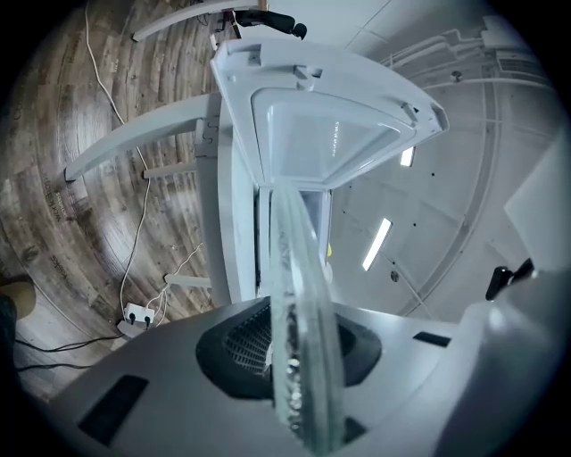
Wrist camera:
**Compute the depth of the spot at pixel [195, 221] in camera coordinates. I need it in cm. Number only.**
120.2

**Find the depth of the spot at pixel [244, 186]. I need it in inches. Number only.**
10.6

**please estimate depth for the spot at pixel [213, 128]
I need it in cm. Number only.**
16.9

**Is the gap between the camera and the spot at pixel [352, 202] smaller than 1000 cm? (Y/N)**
Y

